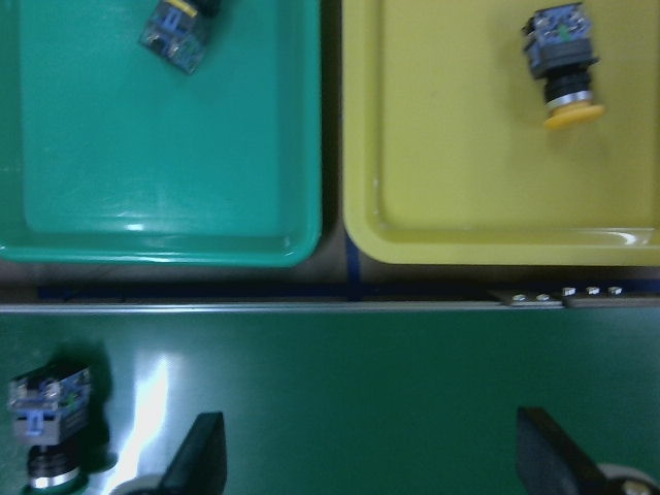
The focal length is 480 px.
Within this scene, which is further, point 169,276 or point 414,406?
point 169,276

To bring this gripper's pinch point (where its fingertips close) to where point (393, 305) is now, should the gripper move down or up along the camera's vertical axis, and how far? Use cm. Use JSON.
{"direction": "up", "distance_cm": 2.2}

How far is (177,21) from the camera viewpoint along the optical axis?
12.39 inches

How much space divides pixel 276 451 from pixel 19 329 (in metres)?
0.18

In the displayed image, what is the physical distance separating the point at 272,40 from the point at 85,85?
0.14 meters

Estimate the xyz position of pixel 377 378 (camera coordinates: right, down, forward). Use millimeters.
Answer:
(26, 84, 298)

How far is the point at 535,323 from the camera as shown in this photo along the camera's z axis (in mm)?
291

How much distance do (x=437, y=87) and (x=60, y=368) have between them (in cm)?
31.6

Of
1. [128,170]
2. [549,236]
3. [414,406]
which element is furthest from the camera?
[128,170]

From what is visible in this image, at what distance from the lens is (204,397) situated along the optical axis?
30.4 centimetres

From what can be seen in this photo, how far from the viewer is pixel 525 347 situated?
0.29 m

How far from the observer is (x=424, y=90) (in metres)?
0.35

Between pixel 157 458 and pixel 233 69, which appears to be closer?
pixel 157 458

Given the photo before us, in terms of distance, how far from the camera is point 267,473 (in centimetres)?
30.4

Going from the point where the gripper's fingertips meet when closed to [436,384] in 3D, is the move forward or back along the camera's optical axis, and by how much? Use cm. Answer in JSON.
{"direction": "forward", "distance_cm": 13.7}

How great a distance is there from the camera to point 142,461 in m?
0.31

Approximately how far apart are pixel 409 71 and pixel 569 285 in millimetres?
197

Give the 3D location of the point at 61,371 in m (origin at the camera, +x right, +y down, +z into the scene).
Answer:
(-0.170, 0.079, 0.294)

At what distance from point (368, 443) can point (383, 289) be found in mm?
111

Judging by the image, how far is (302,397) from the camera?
0.986 feet

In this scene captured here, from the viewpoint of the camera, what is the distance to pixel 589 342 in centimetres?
29.1

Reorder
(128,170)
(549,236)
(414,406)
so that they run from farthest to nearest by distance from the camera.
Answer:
(128,170) → (549,236) → (414,406)

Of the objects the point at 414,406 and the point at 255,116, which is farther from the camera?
the point at 255,116

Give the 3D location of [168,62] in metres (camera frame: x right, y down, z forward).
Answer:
(-0.122, -0.132, 0.345)

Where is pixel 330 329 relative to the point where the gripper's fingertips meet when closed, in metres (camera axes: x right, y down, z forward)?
(-0.014, -0.007, 0.137)

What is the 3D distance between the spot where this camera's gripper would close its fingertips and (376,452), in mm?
158

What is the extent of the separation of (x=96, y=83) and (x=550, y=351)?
14.47 inches
